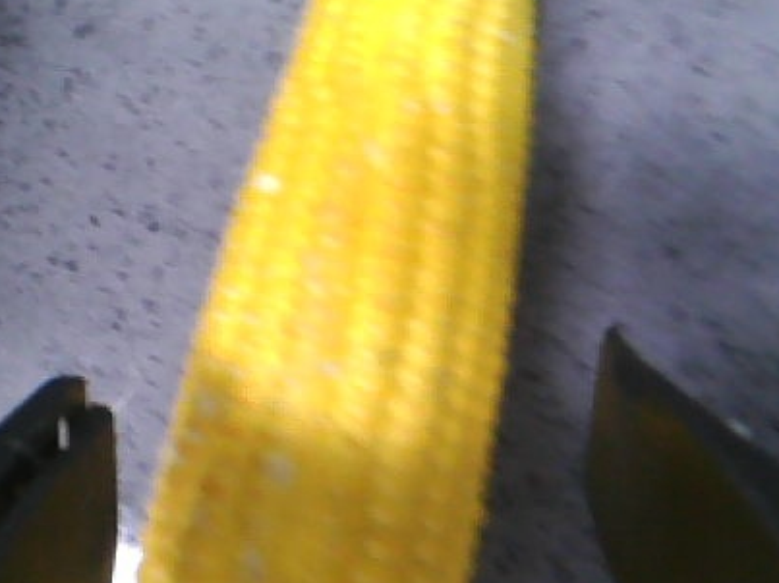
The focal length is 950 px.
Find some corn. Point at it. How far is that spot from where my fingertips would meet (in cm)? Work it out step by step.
Where the fingertips would meet: at (350, 439), depth ≈ 11.7 cm
Corn: at (314, 533), depth ≈ 13.2 cm
Ahead = object depth − fingertip depth = 13.2 − 11.7 = 1.5 cm
Right of the fingertips ≈ -0.5 cm
Down from the fingertips ≈ 1.7 cm
Total distance = √(ahead² + right² + down²) = √(1.5² + (-0.5)² + 1.7²) = 2.3 cm
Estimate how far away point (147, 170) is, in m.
0.20
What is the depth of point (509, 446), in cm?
17.6
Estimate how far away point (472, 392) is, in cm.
14.7
